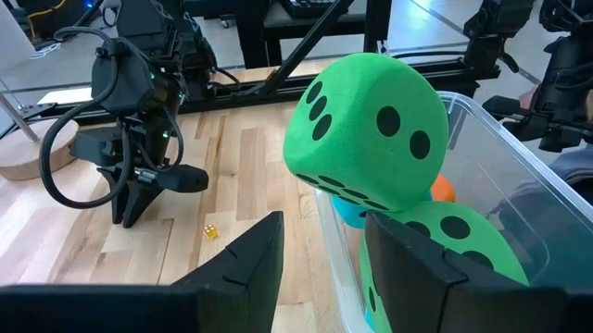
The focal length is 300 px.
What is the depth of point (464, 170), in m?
0.333
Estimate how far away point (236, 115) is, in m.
0.607
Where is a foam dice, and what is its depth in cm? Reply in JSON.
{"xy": [367, 133], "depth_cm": 15.8}
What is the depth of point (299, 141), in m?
0.187
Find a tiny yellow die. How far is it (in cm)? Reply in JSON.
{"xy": [210, 231], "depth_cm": 39.4}
